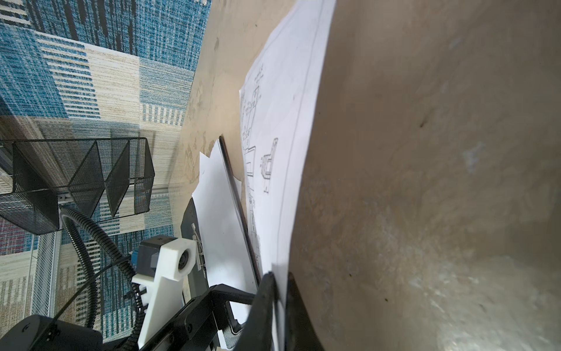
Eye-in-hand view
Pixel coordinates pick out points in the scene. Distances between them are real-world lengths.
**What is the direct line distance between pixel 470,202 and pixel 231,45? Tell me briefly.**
Straight line: 30.9 cm.

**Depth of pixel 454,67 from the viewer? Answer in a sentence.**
It's roughly 9.4 cm from the lens.

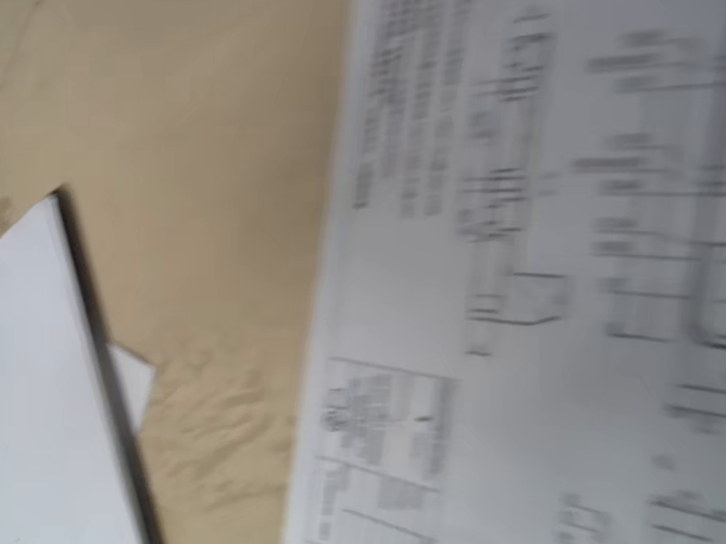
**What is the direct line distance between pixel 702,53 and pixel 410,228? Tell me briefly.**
Straight line: 7.4 cm.

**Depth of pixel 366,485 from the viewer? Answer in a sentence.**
It's roughly 16.3 cm from the lens.

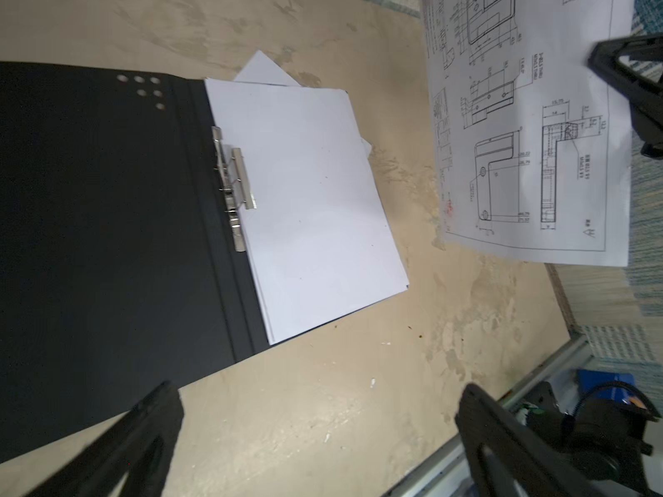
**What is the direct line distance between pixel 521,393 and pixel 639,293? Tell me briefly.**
Straight line: 31.0 cm.

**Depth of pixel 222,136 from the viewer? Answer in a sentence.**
It's roughly 31.7 cm from the lens.

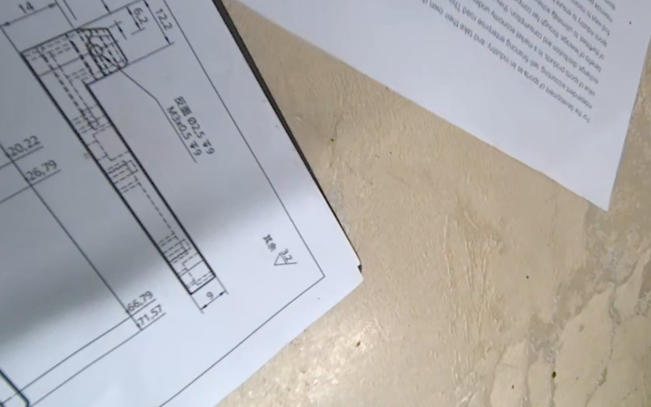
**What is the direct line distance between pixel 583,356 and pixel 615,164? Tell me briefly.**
Straight line: 10.0 cm.

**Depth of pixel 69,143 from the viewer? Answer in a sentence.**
It's roughly 15.3 cm from the lens.

